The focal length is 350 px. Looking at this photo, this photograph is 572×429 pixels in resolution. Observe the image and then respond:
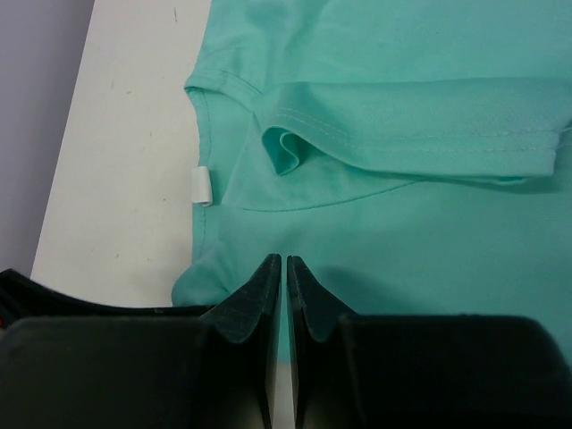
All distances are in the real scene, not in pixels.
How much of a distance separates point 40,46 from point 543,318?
0.577 m

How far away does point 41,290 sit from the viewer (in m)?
0.146

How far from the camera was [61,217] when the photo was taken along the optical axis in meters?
0.392

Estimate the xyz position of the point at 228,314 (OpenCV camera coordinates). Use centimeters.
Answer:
(-1.3, 2.4, 8.3)

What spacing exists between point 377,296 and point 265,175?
0.095 m

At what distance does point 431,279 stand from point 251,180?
4.61 inches

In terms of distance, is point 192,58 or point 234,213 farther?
point 192,58

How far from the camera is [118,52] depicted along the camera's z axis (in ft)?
1.245

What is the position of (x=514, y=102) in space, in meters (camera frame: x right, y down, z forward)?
(0.092, -0.044, 0.139)

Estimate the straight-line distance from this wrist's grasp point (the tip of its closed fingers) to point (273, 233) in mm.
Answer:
50

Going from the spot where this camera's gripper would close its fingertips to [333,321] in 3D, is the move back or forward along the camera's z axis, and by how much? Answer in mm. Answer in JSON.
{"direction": "back", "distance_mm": 72}

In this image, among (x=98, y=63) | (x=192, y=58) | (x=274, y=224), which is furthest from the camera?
(x=98, y=63)

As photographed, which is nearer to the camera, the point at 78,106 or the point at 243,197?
the point at 243,197

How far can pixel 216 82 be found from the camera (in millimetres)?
258

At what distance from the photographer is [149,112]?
0.318 metres

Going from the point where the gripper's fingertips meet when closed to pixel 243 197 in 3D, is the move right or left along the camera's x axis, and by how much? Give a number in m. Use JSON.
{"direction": "left", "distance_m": 0.022}

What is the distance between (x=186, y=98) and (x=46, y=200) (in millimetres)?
304

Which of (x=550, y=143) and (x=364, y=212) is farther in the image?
(x=364, y=212)

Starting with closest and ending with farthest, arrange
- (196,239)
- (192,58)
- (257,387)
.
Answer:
(257,387) → (196,239) → (192,58)

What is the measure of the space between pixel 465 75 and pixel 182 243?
8.00 inches

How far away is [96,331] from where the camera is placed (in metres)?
0.033

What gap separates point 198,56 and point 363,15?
0.467 ft

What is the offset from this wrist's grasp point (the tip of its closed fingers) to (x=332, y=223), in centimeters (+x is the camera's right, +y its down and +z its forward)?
(2.8, -1.3, 3.3)

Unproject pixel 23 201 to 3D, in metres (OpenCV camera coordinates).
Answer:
(-0.333, -0.015, 0.444)

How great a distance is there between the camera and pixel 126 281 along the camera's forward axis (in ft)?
0.959

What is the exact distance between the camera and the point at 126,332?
0.107 feet

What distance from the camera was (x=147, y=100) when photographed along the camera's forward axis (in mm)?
323
